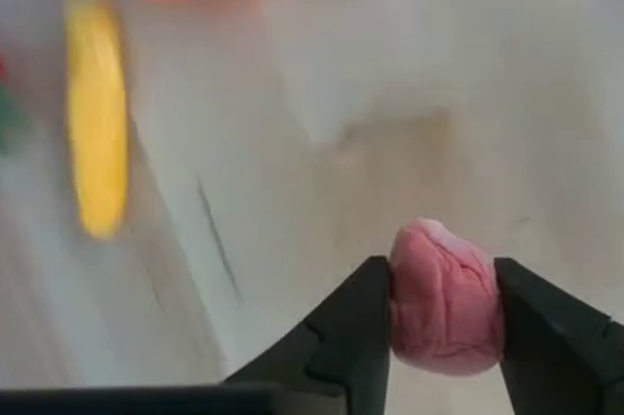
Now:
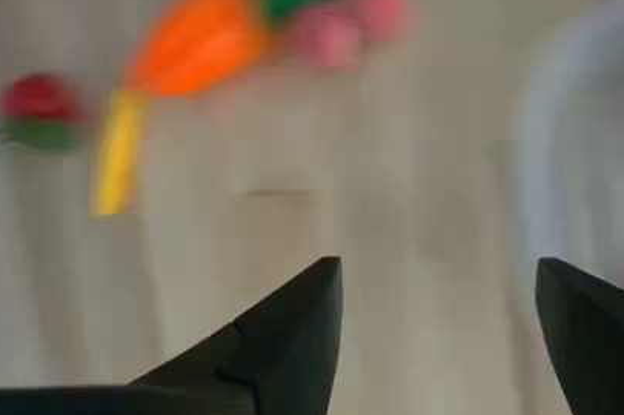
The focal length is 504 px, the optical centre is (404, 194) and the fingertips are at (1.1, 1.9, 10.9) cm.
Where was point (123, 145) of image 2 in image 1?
[103, 95]
